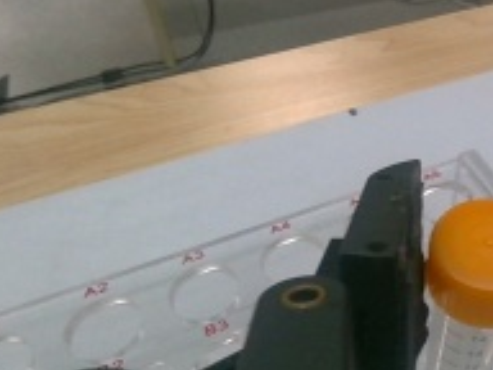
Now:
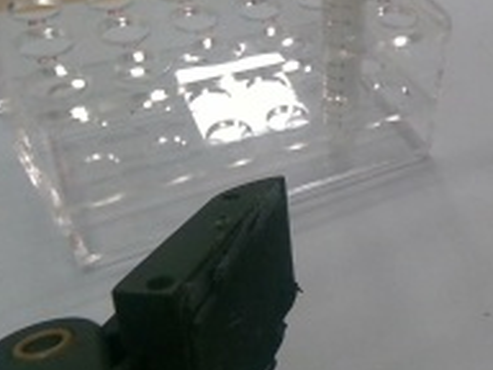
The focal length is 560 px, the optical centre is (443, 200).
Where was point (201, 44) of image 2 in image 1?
out of view
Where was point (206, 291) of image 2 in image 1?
on the gripper
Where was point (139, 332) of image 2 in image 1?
on the gripper
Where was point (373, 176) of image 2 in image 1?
out of view
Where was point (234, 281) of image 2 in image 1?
on the gripper
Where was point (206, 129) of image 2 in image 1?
out of view
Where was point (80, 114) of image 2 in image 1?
out of view
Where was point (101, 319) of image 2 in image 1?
out of view
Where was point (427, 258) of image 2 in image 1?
out of view
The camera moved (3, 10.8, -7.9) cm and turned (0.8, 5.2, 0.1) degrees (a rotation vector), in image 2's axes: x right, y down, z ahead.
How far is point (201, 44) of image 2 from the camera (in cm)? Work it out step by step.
Match in image 1: out of view, so can't triangulate
Depth by eye ≈ 19.5 cm
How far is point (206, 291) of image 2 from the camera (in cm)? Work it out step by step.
Match in image 1: it moves with the camera, so can't triangulate
Depth by eye ≈ 7.0 cm
